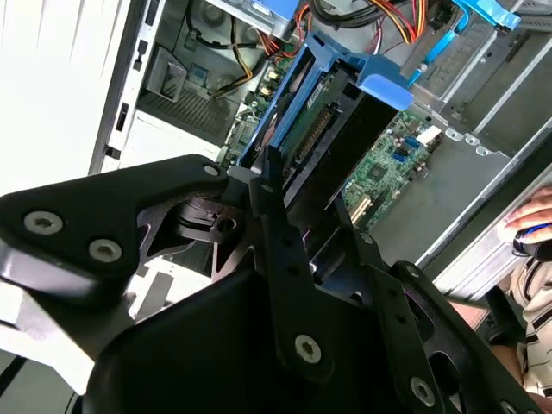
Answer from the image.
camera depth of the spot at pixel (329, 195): 13.8 centimeters.
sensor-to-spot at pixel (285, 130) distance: 15.5 centimeters.
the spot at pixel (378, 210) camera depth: 50.0 centimeters.
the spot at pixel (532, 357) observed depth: 70.9 centimeters.
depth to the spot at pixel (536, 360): 69.8 centimeters.
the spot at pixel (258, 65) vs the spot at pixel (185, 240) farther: The spot at pixel (258, 65).
